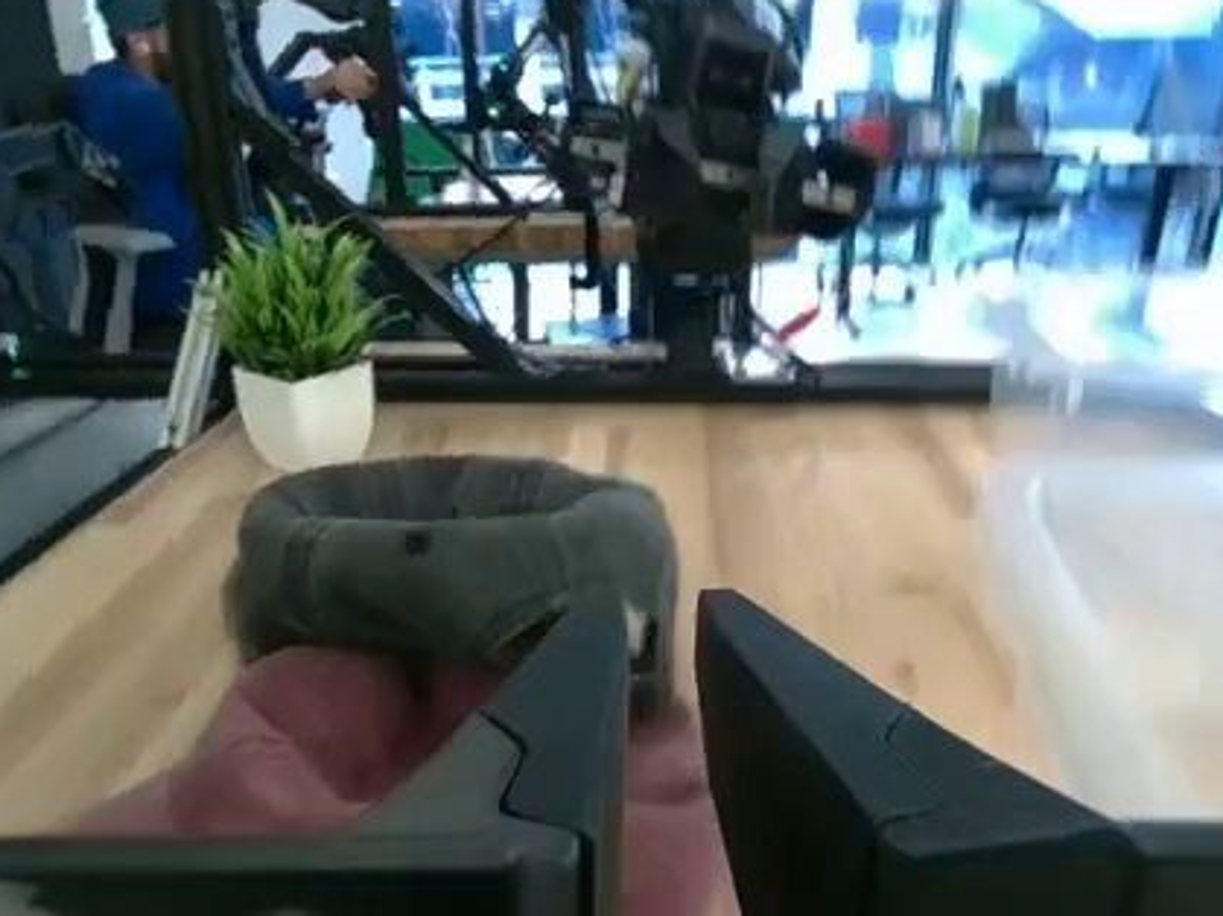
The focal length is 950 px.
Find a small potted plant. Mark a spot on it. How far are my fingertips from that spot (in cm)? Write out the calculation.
Where the fingertips would meet: pixel (681, 648), depth ≈ 10.9 cm
Small potted plant: pixel (296, 310), depth ≈ 57.8 cm
Ahead = object depth − fingertip depth = 57.8 − 10.9 = 46.9 cm
Right of the fingertips ≈ -19.0 cm
Down from the fingertips ≈ -12.6 cm
Total distance = √(ahead² + right² + down²) = √(46.9² + (-19.0)² + (-12.6)²) = 52.1 cm
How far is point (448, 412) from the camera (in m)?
0.743
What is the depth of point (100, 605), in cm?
46.7
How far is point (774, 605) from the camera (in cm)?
46.7
